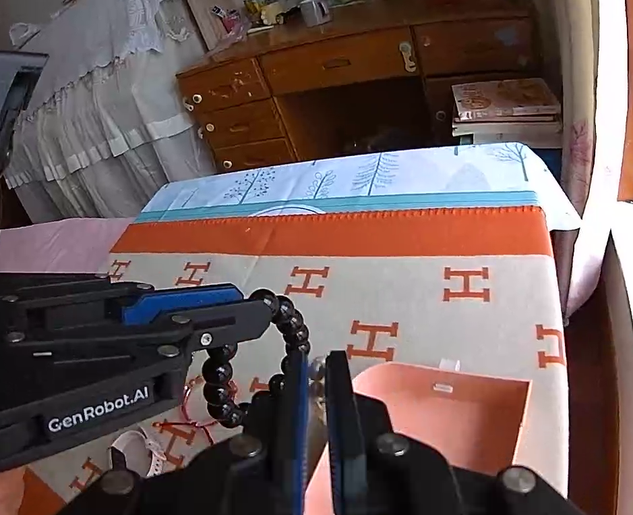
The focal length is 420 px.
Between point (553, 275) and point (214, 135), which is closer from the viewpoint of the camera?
point (553, 275)

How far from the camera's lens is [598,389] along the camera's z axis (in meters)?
0.784

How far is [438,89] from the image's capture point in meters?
1.080

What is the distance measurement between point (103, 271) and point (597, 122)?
34.46 inches

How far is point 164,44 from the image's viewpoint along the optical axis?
1352 mm

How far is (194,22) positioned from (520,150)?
1440 mm

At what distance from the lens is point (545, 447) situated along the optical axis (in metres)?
0.249

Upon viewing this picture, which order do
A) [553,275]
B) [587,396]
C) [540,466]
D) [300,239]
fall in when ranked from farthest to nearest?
[587,396] → [300,239] → [553,275] → [540,466]

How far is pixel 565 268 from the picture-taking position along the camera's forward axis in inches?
32.52

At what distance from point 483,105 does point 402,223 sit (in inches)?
21.03

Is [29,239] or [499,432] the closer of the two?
[499,432]

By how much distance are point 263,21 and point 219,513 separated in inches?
66.58

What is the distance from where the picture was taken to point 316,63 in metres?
1.149

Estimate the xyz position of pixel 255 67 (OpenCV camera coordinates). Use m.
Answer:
(-0.194, -0.609, 1.214)

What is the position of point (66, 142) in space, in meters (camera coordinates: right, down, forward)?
(-1.128, -0.516, 1.564)

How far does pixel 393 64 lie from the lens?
42.34 inches

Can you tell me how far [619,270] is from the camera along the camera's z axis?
71.9 cm

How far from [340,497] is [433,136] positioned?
1252 mm

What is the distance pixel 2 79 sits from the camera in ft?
0.227

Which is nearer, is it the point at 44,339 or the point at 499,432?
the point at 44,339

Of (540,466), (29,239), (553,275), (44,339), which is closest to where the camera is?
(44,339)

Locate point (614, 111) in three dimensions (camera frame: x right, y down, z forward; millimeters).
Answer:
(519, -252, 548)

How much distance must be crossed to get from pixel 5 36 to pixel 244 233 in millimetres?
2468
